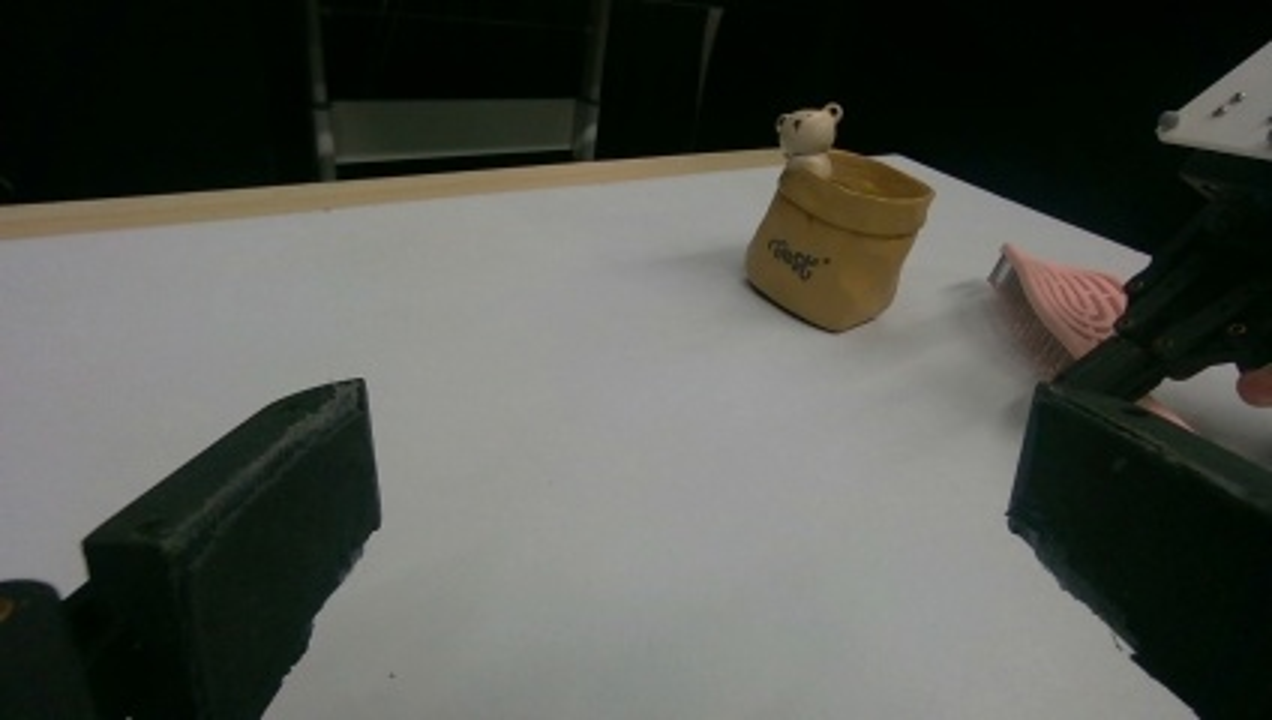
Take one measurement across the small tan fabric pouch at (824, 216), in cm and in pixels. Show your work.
True span ≈ 7.3 cm
Edge pixels: (773, 204), (913, 237)
Span in the image = sqrt((913 - 773)^2 + (237 - 204)^2) = 144 px
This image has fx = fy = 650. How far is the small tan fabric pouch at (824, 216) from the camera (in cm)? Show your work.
Distance = focal length * true span / span in the image = 650 * 7.3 / 144 = 33.0 cm
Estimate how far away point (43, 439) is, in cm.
21.0
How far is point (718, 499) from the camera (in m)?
0.237
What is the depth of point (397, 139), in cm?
166.3
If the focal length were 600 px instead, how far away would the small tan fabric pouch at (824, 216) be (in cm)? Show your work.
Distance = focal length * true span / span in the image = 600 * 7.3 / 144 = 30.4 cm
